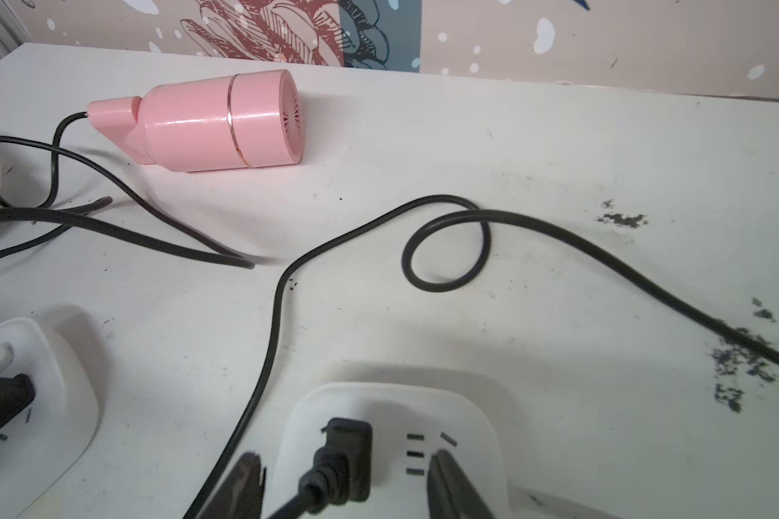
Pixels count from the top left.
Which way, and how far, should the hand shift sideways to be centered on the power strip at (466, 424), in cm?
I'd say 5.3 cm right.
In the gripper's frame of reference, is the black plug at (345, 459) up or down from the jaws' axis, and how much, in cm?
It's 3.3 cm down in the gripper's frame.
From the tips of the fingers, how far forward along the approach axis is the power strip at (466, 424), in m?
Looks like 0.055 m.
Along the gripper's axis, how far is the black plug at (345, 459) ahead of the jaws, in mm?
That'd be 28 mm.
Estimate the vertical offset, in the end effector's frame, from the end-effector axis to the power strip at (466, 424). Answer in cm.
Go 4.9 cm down.
